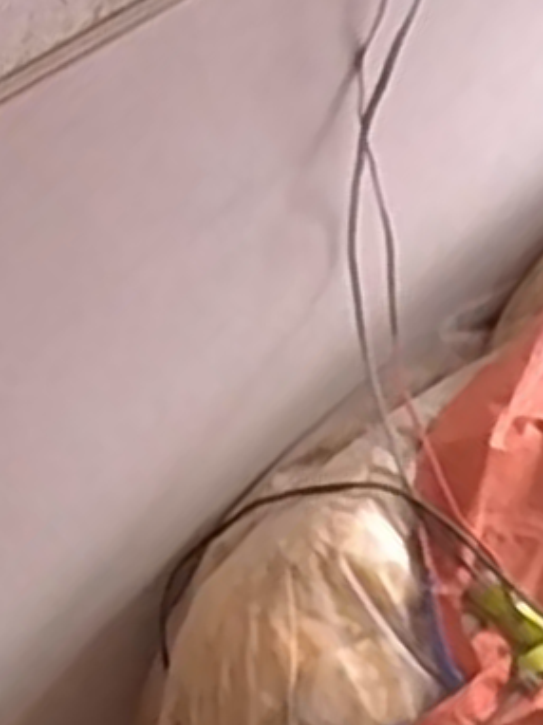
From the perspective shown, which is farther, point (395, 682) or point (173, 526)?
point (173, 526)

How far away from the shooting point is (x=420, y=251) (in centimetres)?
143.2

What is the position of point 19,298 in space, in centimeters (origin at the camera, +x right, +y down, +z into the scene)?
(-19.8, -5.0, 101.1)

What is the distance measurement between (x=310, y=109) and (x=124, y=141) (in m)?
0.192

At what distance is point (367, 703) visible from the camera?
1.344m

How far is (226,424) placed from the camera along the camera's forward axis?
143.8 cm

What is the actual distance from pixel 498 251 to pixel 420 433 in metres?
0.279

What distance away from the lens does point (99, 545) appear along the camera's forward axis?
1.450m

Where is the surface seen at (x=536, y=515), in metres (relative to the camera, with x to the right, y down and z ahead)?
(0.272, 0.157, 1.403)

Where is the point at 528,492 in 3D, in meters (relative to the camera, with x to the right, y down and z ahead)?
(0.265, 0.133, 1.403)

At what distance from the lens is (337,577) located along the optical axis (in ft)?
4.460

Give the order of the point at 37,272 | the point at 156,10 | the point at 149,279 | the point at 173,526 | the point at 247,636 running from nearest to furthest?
the point at 156,10
the point at 37,272
the point at 149,279
the point at 247,636
the point at 173,526

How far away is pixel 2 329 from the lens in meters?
1.031

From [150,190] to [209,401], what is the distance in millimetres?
407

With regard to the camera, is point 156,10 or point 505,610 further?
point 505,610

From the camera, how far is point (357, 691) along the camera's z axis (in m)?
1.344

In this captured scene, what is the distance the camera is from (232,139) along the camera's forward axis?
1021mm

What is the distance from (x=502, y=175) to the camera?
1438 millimetres

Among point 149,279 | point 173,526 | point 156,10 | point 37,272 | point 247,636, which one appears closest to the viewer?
point 156,10

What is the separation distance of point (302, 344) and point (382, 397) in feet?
0.388

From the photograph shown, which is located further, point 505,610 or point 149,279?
point 505,610

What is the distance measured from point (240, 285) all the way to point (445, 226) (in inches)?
11.75

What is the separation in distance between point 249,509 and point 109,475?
21.7 centimetres
